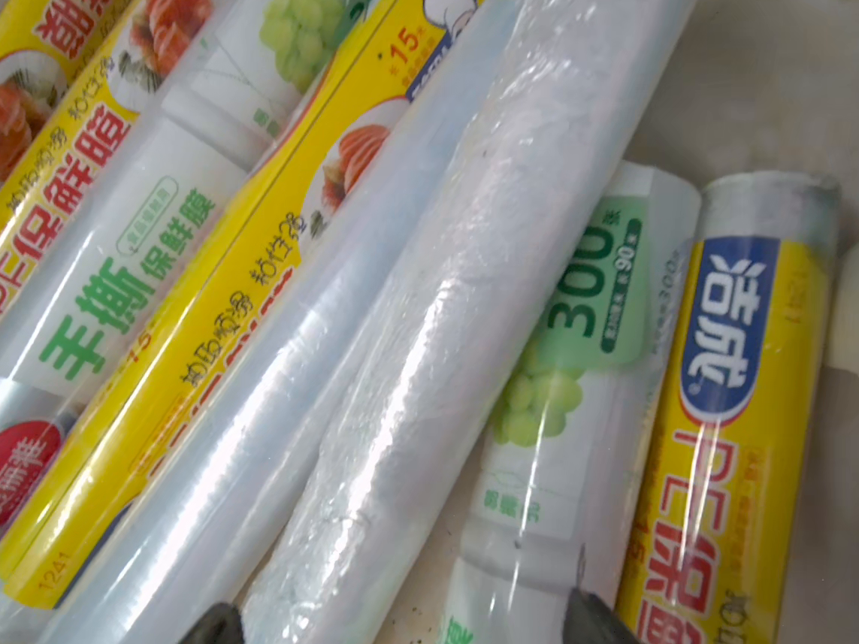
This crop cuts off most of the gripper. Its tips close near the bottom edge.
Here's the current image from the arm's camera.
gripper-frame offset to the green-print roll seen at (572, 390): 1.9 in to the right, 0.4 in up, 2.5 in forward
